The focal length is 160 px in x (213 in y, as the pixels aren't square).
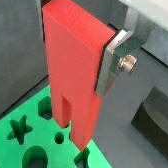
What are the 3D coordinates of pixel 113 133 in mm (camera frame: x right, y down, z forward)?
(76, 98, 420)

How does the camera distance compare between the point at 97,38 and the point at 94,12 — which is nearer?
the point at 97,38

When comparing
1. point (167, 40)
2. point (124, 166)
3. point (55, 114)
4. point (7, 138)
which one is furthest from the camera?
point (167, 40)

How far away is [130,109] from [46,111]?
0.782ft

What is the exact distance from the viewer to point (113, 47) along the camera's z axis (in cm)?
11.1

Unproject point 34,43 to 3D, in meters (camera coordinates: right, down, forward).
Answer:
(-0.149, -0.092, 0.459)

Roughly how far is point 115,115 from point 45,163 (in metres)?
0.21

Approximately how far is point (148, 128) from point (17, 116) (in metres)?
0.32

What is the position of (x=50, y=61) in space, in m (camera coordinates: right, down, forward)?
(-0.036, -0.018, 0.168)

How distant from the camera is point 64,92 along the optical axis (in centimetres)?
17.9

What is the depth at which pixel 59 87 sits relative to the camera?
183 mm

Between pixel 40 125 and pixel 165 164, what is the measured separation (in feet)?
1.00

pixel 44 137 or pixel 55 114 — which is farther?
pixel 44 137

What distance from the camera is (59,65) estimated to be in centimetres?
15.8

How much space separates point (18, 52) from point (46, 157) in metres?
0.23

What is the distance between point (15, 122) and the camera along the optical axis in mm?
353

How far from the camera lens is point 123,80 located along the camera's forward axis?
1.702 ft

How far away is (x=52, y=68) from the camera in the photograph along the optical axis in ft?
0.56

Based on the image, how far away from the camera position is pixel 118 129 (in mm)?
428

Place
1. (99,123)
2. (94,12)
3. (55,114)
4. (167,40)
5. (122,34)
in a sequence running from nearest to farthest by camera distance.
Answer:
(122,34) < (55,114) < (99,123) < (167,40) < (94,12)

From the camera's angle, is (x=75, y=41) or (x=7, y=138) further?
(x=7, y=138)

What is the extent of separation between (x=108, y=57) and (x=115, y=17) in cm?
60.3

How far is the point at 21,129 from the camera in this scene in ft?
1.21
